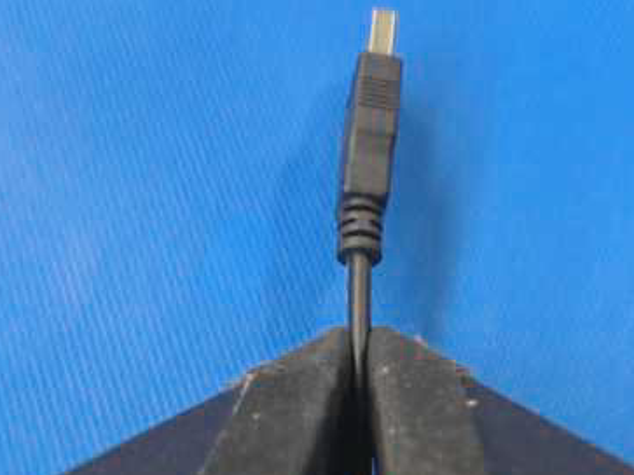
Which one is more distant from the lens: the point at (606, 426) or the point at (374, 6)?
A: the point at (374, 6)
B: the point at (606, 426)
A
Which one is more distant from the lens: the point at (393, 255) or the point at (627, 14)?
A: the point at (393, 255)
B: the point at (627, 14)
B
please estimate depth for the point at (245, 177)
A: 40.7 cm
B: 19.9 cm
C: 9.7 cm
B
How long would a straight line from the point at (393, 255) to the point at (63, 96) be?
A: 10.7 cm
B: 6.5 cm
B
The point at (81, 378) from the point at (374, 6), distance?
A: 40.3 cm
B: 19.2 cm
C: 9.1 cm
C
